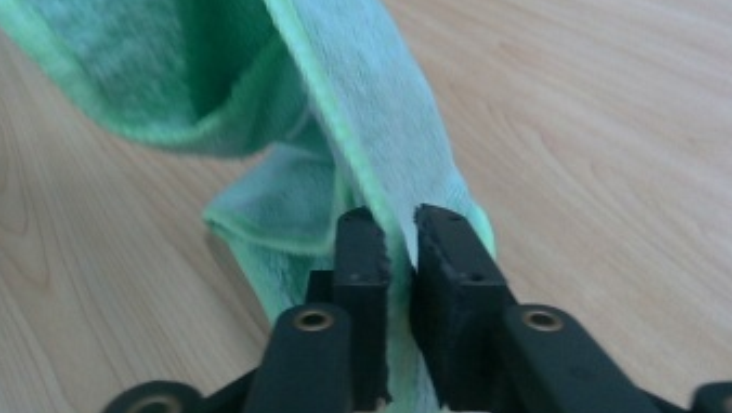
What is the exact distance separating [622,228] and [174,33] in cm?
19.5

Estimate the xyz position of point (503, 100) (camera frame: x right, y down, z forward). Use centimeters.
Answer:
(7.9, -6.1, 27.2)

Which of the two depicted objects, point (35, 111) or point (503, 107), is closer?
point (503, 107)

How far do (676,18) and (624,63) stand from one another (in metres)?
0.069

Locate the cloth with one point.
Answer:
[356, 98]

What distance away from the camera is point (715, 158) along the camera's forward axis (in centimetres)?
23.4

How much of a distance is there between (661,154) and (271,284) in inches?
7.92

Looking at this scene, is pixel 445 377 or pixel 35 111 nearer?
pixel 445 377

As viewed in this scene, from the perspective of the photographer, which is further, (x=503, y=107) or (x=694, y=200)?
(x=503, y=107)

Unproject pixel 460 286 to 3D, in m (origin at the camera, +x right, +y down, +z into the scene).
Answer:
(0.014, 0.012, 0.072)

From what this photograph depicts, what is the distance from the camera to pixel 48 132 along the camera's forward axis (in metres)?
0.280

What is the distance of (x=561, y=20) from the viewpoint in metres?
0.323

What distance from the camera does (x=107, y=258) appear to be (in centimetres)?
21.7

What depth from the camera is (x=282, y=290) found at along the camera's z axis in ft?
0.640

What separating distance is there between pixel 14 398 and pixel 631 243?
10.22 inches

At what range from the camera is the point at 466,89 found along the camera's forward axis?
28.0 centimetres

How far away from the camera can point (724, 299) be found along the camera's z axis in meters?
0.186

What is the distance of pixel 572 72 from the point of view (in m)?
0.285
